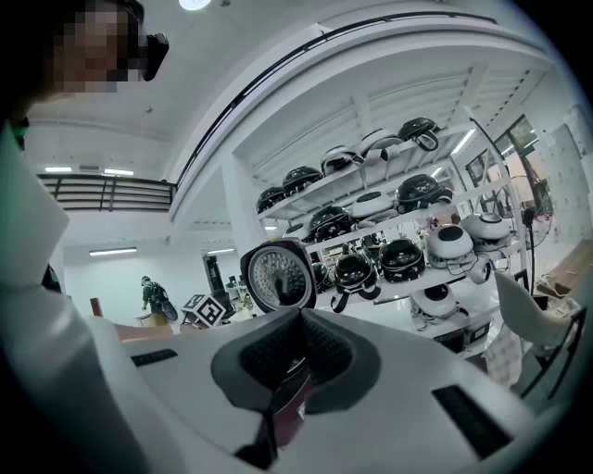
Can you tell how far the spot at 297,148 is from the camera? around 1.87 m
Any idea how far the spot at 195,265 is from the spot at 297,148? around 4.36 m
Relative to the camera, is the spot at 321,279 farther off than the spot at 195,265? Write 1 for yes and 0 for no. 0
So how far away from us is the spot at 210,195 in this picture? around 1.95 m
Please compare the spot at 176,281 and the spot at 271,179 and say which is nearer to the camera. the spot at 271,179
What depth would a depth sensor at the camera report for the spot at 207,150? around 1.36 m
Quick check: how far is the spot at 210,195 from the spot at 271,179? around 1.12 m
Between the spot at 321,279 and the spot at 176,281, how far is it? around 4.27 m
